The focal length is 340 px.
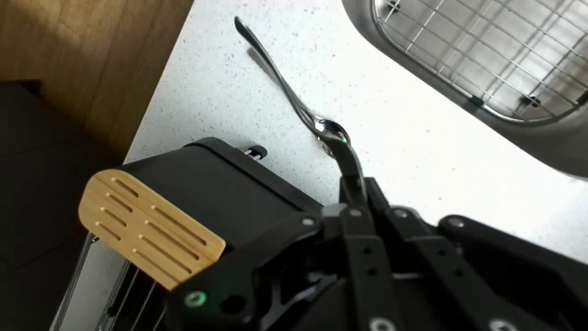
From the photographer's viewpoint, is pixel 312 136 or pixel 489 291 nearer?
pixel 489 291

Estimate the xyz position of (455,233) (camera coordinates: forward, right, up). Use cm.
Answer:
(11.5, 5.4, -2.3)

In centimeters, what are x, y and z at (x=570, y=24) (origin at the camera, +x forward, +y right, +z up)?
(49.0, 39.8, 20.7)

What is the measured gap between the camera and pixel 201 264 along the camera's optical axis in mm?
229

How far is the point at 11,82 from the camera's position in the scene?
5.015ft

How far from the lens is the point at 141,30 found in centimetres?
142.7

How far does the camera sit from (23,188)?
1.160 m

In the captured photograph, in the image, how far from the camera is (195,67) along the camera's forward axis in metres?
0.403

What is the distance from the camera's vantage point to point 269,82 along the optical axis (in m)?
0.385

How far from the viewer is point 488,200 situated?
0.358 metres

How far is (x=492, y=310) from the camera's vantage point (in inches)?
2.87

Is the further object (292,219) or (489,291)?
(292,219)

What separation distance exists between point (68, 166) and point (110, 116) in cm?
33.1

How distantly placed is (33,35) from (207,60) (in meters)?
1.687

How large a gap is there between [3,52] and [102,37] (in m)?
0.594

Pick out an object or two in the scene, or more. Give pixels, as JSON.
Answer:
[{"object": "held spoon", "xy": [257, 44]}]

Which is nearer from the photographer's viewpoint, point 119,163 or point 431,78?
point 431,78

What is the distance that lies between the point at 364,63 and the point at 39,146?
4.867ft
